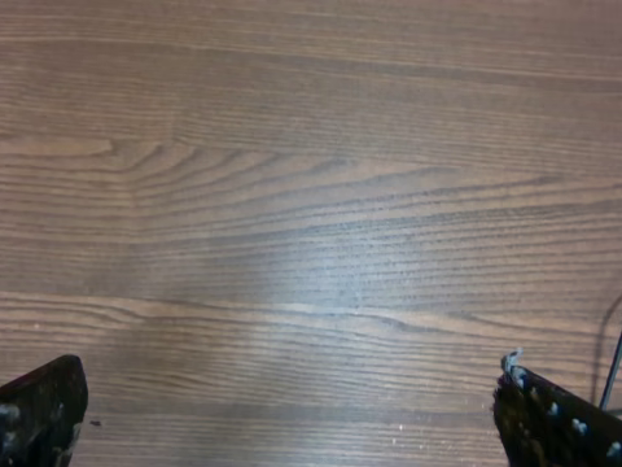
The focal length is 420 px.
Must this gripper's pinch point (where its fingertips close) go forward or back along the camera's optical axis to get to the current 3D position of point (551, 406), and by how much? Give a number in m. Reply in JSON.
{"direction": "back", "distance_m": 0.017}

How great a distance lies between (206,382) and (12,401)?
0.24 metres

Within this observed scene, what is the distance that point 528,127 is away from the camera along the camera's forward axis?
374 mm

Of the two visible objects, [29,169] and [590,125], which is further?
[590,125]

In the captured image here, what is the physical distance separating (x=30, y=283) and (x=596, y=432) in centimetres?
34.2

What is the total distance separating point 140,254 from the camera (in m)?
0.31

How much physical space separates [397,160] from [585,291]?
0.613ft

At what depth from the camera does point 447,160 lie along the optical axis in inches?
14.10

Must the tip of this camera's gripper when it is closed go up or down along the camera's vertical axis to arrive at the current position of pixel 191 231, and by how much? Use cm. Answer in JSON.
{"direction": "up", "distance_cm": 3.6}

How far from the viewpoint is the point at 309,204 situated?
1.104ft

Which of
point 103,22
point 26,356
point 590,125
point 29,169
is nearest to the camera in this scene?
point 26,356

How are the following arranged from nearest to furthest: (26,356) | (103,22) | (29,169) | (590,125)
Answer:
(26,356)
(29,169)
(103,22)
(590,125)

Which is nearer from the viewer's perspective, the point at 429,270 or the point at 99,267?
the point at 99,267

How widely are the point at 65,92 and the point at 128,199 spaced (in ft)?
0.35

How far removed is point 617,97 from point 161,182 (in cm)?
41.3

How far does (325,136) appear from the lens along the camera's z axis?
13.80 inches

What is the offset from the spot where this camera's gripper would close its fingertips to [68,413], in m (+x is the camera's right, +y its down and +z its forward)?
(-0.047, 0.004, -0.009)

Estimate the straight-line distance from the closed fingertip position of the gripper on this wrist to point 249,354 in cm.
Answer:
22.3

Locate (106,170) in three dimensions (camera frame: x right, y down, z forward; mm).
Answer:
(-160, -49, 324)

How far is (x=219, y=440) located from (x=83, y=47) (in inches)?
12.99

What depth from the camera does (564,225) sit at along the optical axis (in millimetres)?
357

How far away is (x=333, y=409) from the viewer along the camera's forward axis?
30.6 centimetres

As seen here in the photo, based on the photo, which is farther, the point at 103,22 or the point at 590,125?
the point at 590,125

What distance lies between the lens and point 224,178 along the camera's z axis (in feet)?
1.09

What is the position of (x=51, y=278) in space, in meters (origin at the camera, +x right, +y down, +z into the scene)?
(-0.191, 0.033, 0.302)

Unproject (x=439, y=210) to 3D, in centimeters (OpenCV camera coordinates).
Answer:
(10.5, -1.9, 34.8)

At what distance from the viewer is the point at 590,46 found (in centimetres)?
40.0
